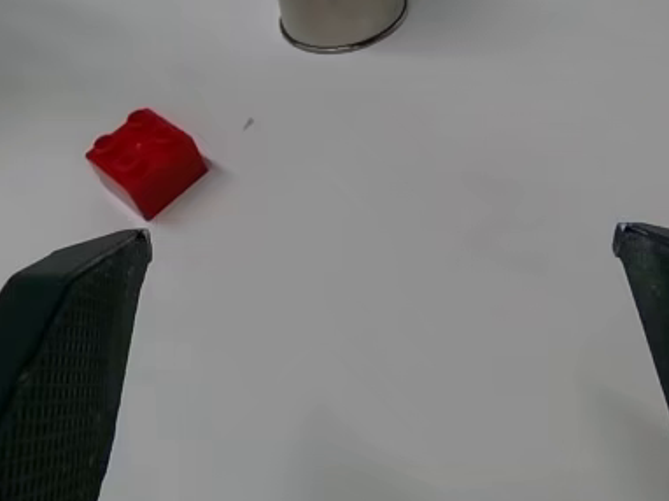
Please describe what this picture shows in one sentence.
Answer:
The picture shows a red toy block on a white surface between two dark gripper fingers, with the lower part of a rounded, light-coloured object with a metallic rim at the top edge.
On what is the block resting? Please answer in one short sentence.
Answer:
The block is resting on a white surface.
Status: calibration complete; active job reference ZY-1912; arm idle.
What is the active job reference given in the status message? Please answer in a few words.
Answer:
ZY-1912
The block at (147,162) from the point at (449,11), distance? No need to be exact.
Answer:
14 centimetres
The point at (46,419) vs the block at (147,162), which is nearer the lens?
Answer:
the point at (46,419)
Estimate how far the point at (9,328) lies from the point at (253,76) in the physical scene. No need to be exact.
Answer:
23 centimetres
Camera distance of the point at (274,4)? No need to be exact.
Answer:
31 centimetres
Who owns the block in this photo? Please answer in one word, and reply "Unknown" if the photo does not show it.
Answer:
Unknown
